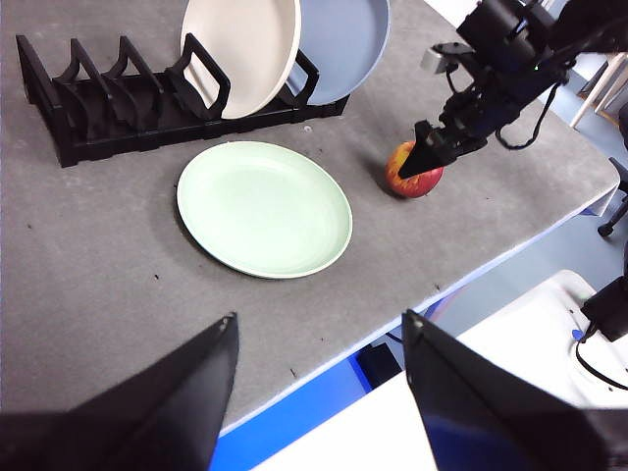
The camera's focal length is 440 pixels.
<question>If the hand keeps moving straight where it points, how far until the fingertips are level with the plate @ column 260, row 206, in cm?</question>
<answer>38.1 cm</answer>
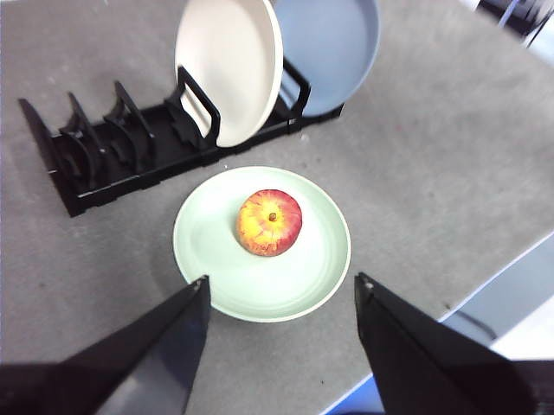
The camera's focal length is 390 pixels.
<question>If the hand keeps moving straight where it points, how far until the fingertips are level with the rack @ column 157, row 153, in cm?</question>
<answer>33.6 cm</answer>
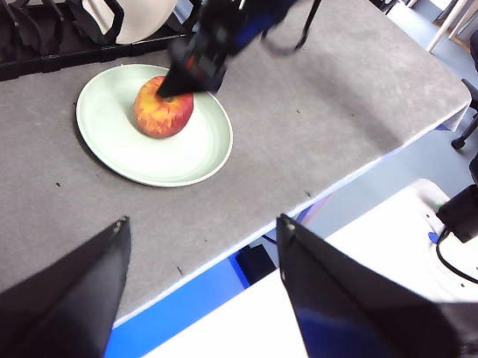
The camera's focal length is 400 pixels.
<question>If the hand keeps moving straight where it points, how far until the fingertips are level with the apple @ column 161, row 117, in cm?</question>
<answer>32.8 cm</answer>
